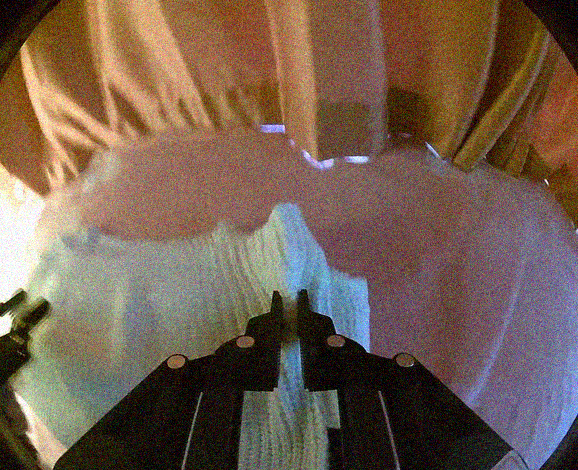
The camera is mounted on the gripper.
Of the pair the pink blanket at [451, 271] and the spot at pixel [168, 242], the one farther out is the spot at pixel [168, 242].
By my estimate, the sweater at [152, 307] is 162 millimetres from the camera.
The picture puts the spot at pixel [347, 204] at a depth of 221 millimetres.
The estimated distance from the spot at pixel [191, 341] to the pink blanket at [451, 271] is 234 millimetres.
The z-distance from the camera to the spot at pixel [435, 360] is 131 millimetres.
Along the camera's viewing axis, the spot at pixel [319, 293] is 135 millimetres out.
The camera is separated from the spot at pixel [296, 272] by 136 millimetres.
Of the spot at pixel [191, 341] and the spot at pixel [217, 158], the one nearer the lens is the spot at pixel [191, 341].
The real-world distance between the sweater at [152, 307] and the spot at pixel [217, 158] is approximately 200 millimetres.
